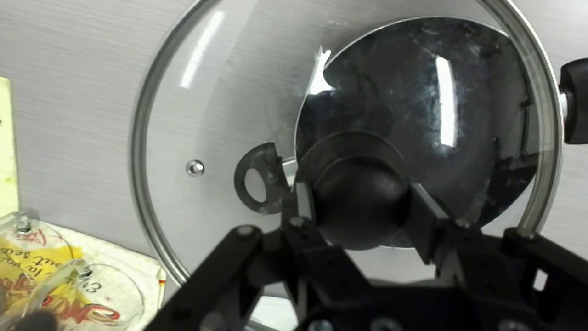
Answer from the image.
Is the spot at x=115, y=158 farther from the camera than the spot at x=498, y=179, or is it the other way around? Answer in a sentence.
It's the spot at x=115, y=158.

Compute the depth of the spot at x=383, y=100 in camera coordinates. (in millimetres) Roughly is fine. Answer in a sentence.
The spot at x=383, y=100 sits about 202 millimetres away.

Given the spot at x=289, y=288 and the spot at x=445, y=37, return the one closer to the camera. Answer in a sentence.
The spot at x=289, y=288 is nearer.

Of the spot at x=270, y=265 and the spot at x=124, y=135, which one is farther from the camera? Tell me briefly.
Looks like the spot at x=124, y=135.

